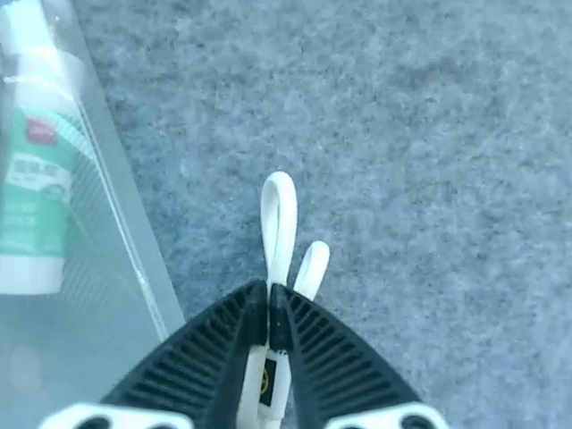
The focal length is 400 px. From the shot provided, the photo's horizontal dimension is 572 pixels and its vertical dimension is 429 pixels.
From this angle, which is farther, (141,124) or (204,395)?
(141,124)

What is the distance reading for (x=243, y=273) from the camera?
15.0 centimetres

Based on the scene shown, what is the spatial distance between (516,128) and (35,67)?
0.614ft

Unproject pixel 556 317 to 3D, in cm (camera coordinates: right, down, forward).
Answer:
(9.2, 3.6, 14.3)

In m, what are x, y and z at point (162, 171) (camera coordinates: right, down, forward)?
(-0.052, -0.017, 0.156)

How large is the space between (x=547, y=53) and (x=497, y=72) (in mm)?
22

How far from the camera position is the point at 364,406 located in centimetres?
8.2

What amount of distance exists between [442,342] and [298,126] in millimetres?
96

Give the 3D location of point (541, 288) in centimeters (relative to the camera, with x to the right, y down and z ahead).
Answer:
(8.7, 2.6, 14.5)

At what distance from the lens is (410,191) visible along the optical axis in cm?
15.1

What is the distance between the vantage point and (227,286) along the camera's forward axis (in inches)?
5.88

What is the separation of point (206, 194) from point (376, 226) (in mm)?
66

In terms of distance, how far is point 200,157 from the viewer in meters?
0.156

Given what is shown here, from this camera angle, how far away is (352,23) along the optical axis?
0.165 metres

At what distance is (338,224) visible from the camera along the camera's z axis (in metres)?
0.150

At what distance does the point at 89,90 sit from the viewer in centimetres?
16.1

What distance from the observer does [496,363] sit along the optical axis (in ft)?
0.464

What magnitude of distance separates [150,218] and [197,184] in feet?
0.071

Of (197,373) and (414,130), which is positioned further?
(414,130)

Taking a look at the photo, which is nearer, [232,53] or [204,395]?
[204,395]

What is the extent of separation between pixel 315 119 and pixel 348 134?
0.046 feet
